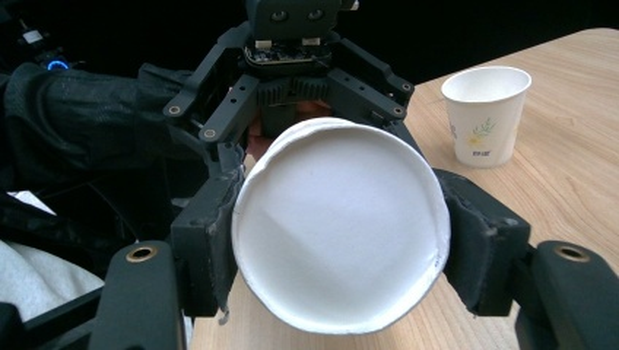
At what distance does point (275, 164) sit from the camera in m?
0.08

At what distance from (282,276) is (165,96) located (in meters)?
0.24

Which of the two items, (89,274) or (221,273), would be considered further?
(89,274)

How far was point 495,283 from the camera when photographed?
7.1 cm

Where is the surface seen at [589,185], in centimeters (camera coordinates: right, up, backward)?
(23.7, -0.9, -26.5)

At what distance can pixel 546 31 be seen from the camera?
866 mm

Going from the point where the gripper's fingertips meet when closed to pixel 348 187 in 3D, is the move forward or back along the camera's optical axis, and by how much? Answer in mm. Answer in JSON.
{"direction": "back", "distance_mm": 33}

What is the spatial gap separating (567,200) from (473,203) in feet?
0.83

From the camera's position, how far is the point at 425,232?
3.17 inches

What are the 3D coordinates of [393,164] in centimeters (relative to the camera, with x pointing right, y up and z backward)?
(2.1, 0.3, -7.9)

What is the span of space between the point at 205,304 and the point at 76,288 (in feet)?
0.96

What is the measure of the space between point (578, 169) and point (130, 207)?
20.06 inches

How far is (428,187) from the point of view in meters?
0.08

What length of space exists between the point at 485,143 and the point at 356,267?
27.4 centimetres

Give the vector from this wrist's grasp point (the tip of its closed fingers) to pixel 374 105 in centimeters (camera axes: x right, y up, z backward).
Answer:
(2.7, 4.6, -5.7)

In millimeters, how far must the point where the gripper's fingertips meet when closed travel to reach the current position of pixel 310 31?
102

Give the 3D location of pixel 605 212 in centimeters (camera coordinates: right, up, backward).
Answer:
(22.9, -2.8, -24.3)

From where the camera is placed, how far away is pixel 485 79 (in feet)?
1.04

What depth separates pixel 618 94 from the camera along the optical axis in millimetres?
344

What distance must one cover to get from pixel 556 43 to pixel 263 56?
1.701ft

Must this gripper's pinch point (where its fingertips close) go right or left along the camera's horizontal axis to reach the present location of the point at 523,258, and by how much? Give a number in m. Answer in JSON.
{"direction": "right", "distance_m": 0.039}

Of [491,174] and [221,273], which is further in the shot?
[491,174]

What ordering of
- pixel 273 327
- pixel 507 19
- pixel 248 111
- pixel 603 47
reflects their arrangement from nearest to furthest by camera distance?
1. pixel 248 111
2. pixel 273 327
3. pixel 603 47
4. pixel 507 19

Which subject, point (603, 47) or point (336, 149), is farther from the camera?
point (603, 47)

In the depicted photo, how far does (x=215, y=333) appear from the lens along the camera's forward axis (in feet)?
0.88

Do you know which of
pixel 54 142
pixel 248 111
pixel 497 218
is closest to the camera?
pixel 497 218

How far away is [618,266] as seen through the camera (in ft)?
0.69
